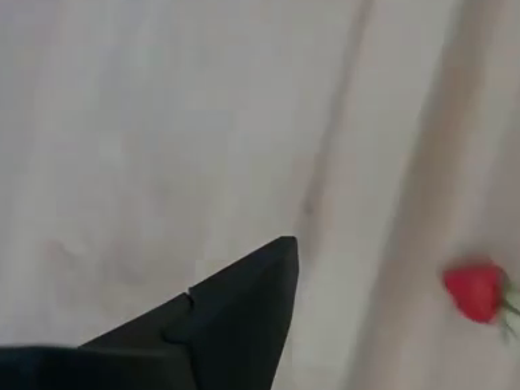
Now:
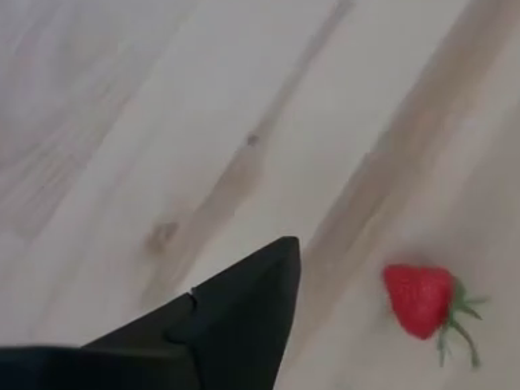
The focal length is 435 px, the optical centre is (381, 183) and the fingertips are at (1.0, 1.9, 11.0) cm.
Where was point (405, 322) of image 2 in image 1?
[468, 313]
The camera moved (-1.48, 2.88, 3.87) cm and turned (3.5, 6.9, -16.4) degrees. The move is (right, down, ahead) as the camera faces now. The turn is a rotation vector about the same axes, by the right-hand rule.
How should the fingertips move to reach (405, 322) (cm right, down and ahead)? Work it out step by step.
Same point in image 1: (468, 313)
Lens distortion: small
With the camera's turn undone = (468, 313) rotated by (-3.5, -6.9, 16.4) degrees = (372, 353)
Parallax in x = 372 - 405 = -33 px
Pixels from centre = 372 - 381 = -9 px
Depth = (focal length * move right - pixels from centre * move ahead) / parallax = (435 * (-1.48) - (-9) * 3.87) / (-33) = (-643.8 - (-34.83)) / (-33) = -608.97 / (-33) = 18.5 cm
Right of the camera = (x - centre x) * depth / focal length = (405 - 381) * 18.5 / 435 = 1.0 cm
Down from the camera = (y - centre y) * depth / focal length = (322 - 183) * 18.5 / 435 = 5.9 cm
Offset = (right, down, depth) - fingertips = (1.0, 5.9, 18.5) - (1.0, 1.9, 11.0) = (0.0, 4.0, 7.5) cm
Between the fingers? no
